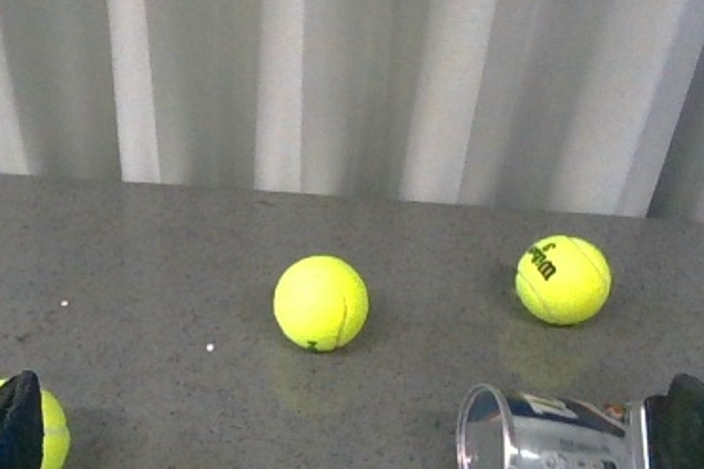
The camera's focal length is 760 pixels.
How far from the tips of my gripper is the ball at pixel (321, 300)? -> 423 millimeters.
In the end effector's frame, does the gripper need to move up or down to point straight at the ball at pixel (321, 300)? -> Down.
